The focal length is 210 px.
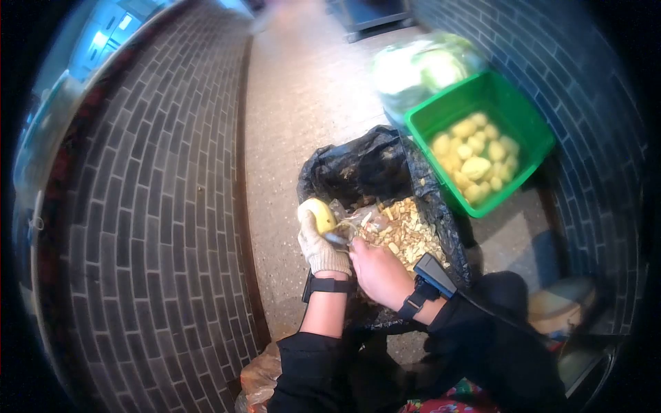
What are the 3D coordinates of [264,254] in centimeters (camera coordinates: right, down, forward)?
(-33.0, 21.6, 96.8)

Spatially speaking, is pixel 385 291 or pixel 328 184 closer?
pixel 385 291

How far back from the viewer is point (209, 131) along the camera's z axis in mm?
934

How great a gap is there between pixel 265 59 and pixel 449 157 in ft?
5.687

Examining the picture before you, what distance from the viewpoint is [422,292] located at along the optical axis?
0.818 feet

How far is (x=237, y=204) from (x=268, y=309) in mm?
541

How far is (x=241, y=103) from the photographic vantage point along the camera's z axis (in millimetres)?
1314

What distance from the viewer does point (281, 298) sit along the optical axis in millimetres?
905

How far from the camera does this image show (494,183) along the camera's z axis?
1.999 ft

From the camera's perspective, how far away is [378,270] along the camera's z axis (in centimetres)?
29.1

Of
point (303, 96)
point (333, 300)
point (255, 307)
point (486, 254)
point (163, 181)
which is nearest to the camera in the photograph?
point (333, 300)

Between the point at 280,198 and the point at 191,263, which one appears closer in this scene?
the point at 191,263

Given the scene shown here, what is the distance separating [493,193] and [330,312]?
2.272 feet

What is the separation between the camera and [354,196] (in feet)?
2.707

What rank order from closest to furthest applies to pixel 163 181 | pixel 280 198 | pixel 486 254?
pixel 163 181 < pixel 486 254 < pixel 280 198

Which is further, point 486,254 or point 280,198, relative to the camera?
point 280,198

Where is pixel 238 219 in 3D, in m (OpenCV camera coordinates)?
(-0.462, 0.051, 0.959)

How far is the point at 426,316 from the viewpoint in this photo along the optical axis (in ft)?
0.807

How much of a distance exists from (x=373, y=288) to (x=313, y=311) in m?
0.107

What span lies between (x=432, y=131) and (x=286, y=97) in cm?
93.8

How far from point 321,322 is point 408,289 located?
14.8cm

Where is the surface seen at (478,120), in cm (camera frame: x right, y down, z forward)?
(59.4, -36.3, 65.5)

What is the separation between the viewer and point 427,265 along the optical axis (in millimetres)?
251
